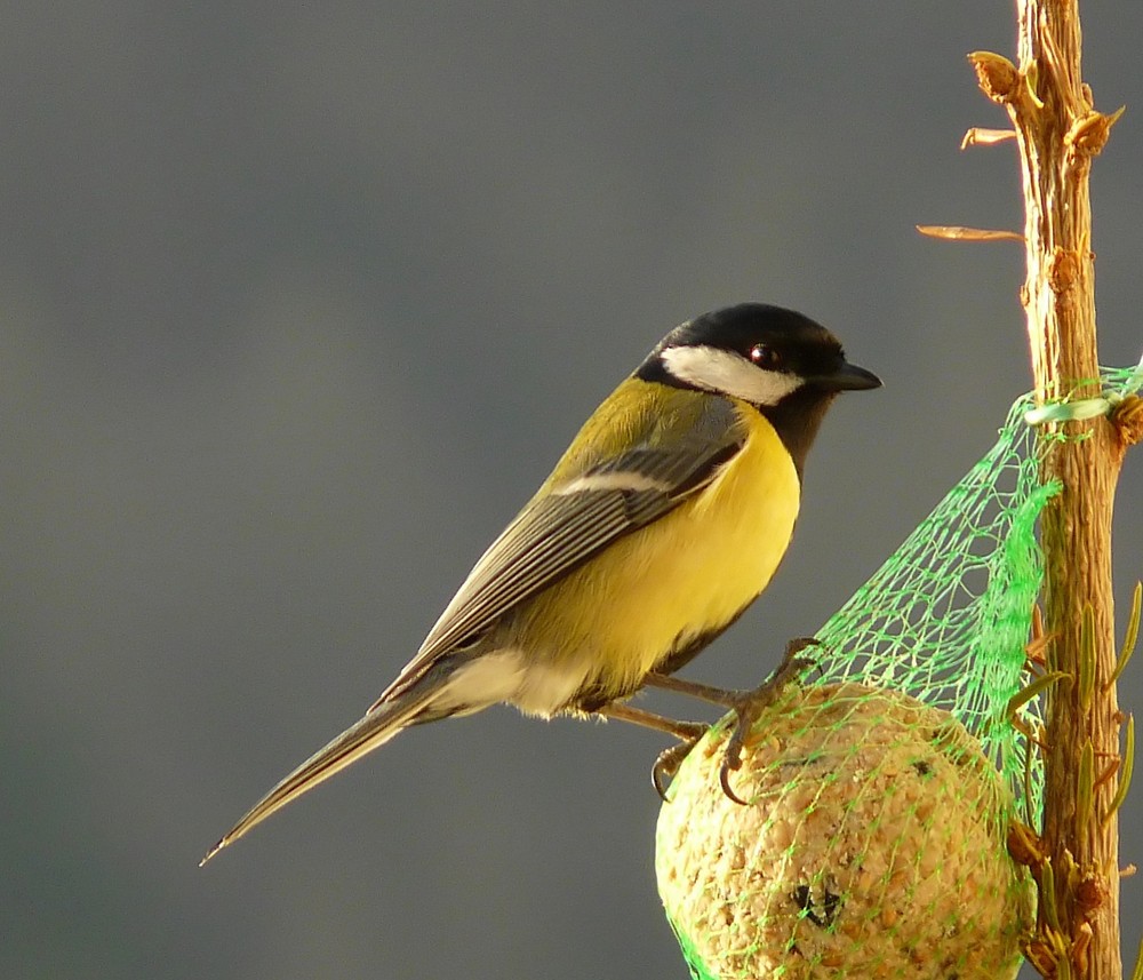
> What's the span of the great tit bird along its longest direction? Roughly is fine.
close to 13 cm
